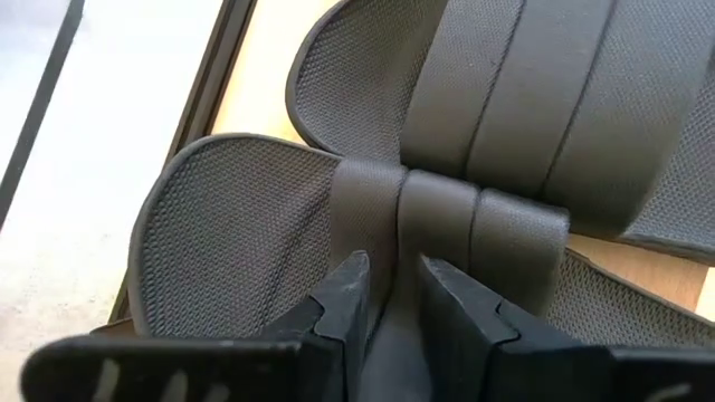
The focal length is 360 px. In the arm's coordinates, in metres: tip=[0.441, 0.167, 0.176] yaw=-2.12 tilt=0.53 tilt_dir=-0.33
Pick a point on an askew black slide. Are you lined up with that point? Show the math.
Askew black slide: pixel (540, 98)
Going straight down, the gripper lands at: (394, 268)
Error right in the image ≈ 0.040 m
Error up in the image ≈ 0.044 m
Image right, in the arm's axes = (cos(yaw), sin(yaw)) = (cos(-2.12), sin(-2.12)) = (-0.522, -0.853)
Image up, in the arm's axes = (-sin(yaw), cos(yaw)) = (0.853, -0.522)
Move = error right × image right + error up × image up = 0.040 × (-0.522, -0.853) + 0.044 × (0.853, -0.522) = (0.017, -0.057) m
Target = tip + move = (0.441, 0.167) + (0.017, -0.057) = (0.458, 0.110) m
Distance to move = √(0.017² + (-0.057)²) = 0.059 m
Lined up (within 0.02 m)? 0.059 ≥ 0.02, so no
